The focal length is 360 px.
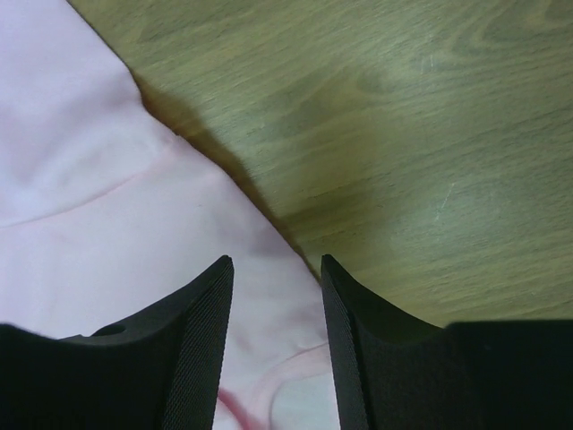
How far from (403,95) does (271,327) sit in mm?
132

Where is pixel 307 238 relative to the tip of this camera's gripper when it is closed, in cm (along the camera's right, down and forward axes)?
(1.5, -0.9, 2.5)

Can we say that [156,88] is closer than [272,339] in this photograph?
Yes

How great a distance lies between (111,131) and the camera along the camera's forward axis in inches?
6.79

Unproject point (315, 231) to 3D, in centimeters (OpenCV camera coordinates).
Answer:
(1.3, 0.7, 17.2)

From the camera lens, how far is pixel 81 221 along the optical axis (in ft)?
0.626

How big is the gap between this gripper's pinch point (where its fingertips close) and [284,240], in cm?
2.8

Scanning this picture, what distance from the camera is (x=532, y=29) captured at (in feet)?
0.440

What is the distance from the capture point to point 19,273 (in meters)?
0.208

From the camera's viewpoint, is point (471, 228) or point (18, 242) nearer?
point (471, 228)

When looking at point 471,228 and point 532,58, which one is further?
point 471,228

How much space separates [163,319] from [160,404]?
20 millimetres

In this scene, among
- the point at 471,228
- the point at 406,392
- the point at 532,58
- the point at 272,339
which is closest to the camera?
the point at 406,392

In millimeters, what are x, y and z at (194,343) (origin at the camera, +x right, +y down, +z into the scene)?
(-23, 31, 87)

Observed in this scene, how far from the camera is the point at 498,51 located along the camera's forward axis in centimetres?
13.8

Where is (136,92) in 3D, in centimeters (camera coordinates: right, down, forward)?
(-7.1, -5.9, 16.5)

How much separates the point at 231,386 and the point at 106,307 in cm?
8.7

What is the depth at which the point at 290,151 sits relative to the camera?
162 millimetres

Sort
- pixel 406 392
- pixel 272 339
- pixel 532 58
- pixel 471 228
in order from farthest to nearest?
pixel 272 339 → pixel 471 228 → pixel 532 58 → pixel 406 392

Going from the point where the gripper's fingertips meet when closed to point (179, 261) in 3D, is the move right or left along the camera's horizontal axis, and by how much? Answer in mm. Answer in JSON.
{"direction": "left", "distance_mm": 53}

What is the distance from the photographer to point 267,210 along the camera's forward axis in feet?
0.567

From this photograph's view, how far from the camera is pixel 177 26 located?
0.153m

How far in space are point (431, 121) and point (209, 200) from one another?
0.108 metres

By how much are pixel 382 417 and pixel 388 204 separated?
0.114m

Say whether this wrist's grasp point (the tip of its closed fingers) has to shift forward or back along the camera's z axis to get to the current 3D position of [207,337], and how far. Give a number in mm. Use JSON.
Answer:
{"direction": "back", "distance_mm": 50}

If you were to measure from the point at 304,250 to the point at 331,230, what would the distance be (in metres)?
0.017

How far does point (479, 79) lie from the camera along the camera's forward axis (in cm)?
14.2
